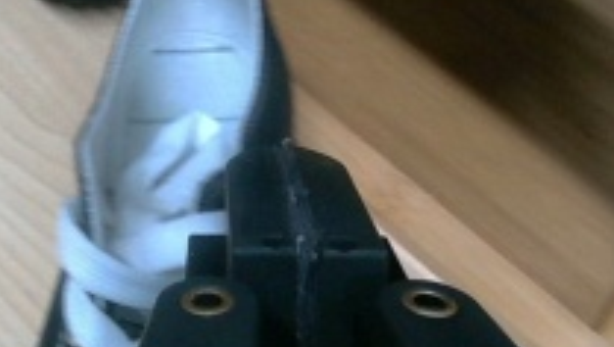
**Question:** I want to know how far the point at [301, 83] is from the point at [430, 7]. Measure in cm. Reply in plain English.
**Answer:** Somewhere around 8.4 centimeters.

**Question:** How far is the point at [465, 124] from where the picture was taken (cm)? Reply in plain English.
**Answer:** About 29.0 centimeters from the camera.

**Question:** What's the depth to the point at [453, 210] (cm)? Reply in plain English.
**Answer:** Somewhere near 26.9 centimeters.

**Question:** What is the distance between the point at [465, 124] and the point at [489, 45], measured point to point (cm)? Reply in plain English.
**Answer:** Somewhere around 4.9 centimeters.

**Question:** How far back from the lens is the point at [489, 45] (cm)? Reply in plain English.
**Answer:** Roughly 31.5 centimeters from the viewpoint.

